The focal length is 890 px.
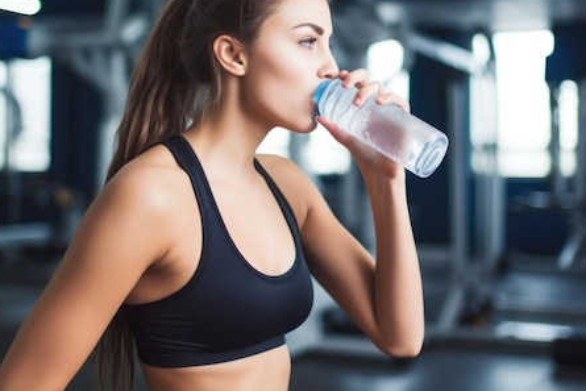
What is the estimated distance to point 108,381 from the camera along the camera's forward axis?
112 cm

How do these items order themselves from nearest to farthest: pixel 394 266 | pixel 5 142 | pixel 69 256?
pixel 69 256 < pixel 394 266 < pixel 5 142

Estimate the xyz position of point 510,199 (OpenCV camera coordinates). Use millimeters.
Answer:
(1831, 33, 7499)

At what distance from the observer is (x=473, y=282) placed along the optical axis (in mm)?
4706

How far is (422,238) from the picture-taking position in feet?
25.6

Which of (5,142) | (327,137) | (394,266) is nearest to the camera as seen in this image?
(394,266)

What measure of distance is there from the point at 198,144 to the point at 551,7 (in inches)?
231

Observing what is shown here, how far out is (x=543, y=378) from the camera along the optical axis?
3485 mm

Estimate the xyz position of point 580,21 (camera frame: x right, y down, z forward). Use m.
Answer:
(2.32, -1.40, 7.17)

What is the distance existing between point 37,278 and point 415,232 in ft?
11.7

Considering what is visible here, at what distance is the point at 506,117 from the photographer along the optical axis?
24.3 feet

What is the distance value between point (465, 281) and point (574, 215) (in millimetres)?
2086

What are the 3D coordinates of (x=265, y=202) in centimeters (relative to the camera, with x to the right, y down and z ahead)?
(-3, 1, 109)

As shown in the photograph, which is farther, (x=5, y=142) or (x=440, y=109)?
(x=440, y=109)

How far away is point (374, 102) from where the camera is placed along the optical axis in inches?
38.5

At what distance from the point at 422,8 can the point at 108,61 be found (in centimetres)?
309

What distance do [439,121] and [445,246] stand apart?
1.09m

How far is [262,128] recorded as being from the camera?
105 centimetres

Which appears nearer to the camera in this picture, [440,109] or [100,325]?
[100,325]

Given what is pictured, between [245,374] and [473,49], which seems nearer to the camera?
[245,374]

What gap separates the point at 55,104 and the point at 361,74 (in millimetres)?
4659

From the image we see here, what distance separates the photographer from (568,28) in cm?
729

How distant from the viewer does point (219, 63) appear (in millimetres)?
1028
